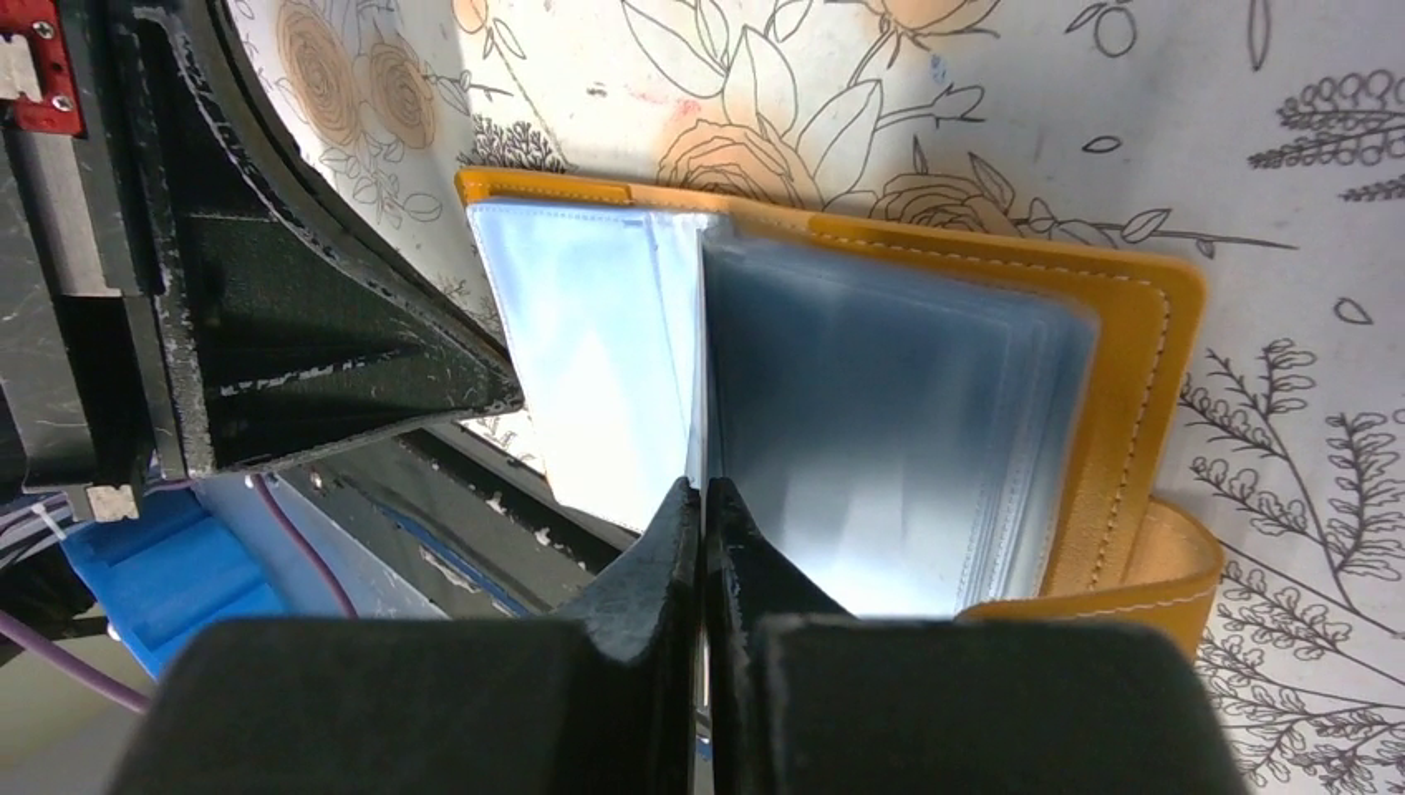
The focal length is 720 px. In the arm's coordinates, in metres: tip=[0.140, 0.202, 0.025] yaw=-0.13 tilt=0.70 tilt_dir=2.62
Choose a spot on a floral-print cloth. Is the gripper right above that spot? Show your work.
Floral-print cloth: at (1173, 128)
Where the gripper would land: (765, 441)
Gap right in the image ≈ 0.058 m
Gap up in the image ≈ 0.078 m
Image right, in the arm's axes = (cos(yaw), sin(yaw)) = (cos(-0.13), sin(-0.13)) = (0.992, -0.130)
Image up, in the arm's axes = (-sin(yaw), cos(yaw)) = (0.130, 0.992)
Move = gap right · image right + gap up · image up = 0.058 · (0.992, -0.130) + 0.078 · (0.130, 0.992) = (0.068, 0.070) m
Target = tip + move = (0.140, 0.202) + (0.068, 0.070) = (0.208, 0.272) m
Length of the move = √(0.068² + 0.070²) = 0.098 m
Lined up (within 0.02 m)? 0.098 ≥ 0.02, so no
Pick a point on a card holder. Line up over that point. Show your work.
Card holder: at (1036, 332)
Where the gripper would land: (765, 441)
Gap right in the image ≈ 0.051 m
Gap up in the image ≈ 0.051 m
Image right, in the arm's axes = (cos(yaw), sin(yaw)) = (cos(-0.13), sin(-0.13)) = (0.992, -0.130)
Image up, in the arm's axes = (-sin(yaw), cos(yaw)) = (0.130, 0.992)
Move = gap right · image right + gap up · image up = 0.051 · (0.992, -0.130) + 0.051 · (0.130, 0.992) = (0.057, 0.044) m
Target = tip + move = (0.140, 0.202) + (0.057, 0.044) = (0.197, 0.246) m
Length of the move = √(0.057² + 0.044²) = 0.072 m
Lined up to begin with (within 0.02 m)? 0.072 ≥ 0.02, so no
